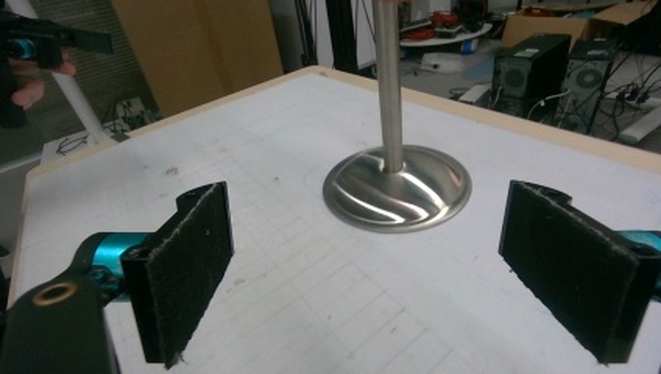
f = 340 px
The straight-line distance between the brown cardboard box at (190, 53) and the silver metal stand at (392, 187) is 69.5 in.
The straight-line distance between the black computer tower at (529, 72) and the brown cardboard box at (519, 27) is 43.6 in.
